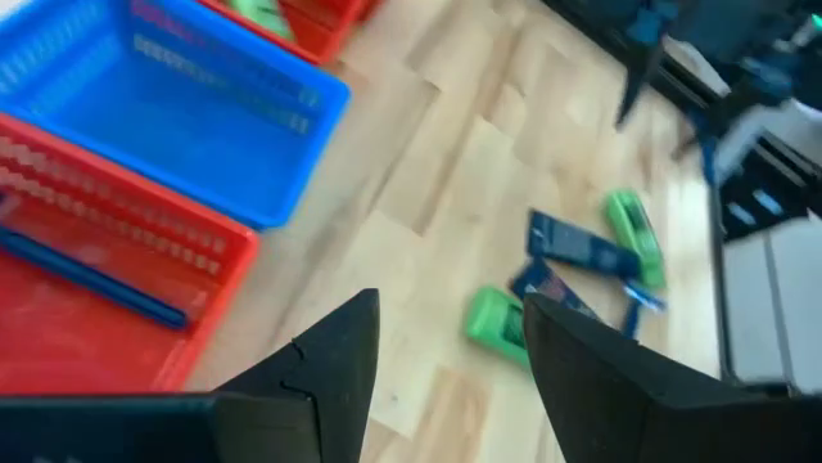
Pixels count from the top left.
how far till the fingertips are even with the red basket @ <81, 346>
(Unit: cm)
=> about 7.9 centimeters
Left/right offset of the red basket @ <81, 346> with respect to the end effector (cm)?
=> 17.8 centimeters left
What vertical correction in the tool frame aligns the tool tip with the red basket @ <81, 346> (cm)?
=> 6.8 centimeters down
